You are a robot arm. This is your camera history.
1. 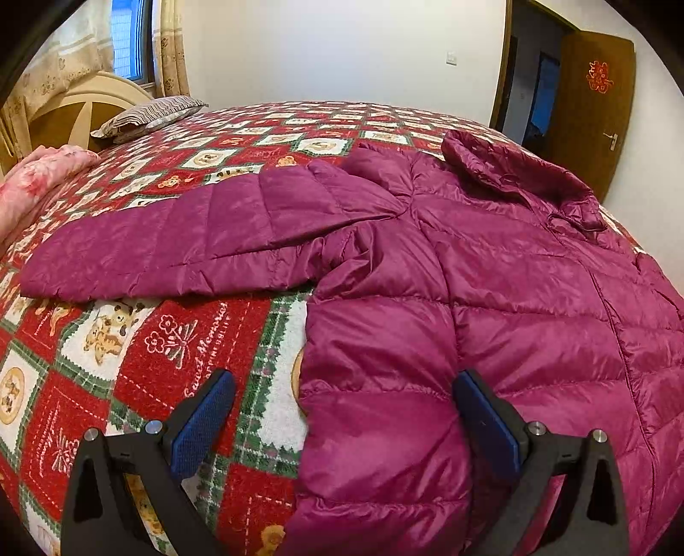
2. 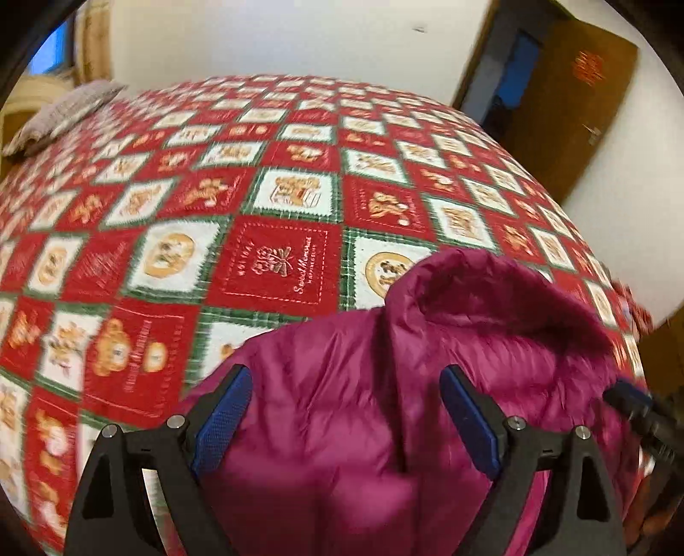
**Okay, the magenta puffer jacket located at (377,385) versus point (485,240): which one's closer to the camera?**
magenta puffer jacket located at (377,385)

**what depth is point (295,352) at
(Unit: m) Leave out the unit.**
0.132

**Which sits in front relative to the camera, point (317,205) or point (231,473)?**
point (231,473)

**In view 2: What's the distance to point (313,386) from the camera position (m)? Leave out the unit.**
0.127

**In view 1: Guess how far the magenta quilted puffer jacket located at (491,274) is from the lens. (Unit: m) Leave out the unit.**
0.136

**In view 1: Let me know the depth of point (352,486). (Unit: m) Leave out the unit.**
0.065

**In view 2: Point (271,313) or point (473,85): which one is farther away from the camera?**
point (473,85)

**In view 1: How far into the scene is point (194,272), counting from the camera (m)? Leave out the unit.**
0.138

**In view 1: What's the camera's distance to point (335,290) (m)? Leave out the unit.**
0.124

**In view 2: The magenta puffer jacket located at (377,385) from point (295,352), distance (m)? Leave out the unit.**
0.046

